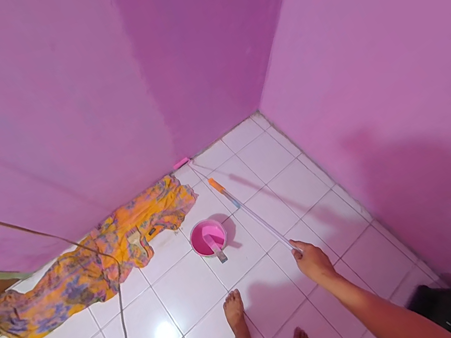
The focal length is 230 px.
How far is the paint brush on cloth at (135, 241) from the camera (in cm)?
129.0
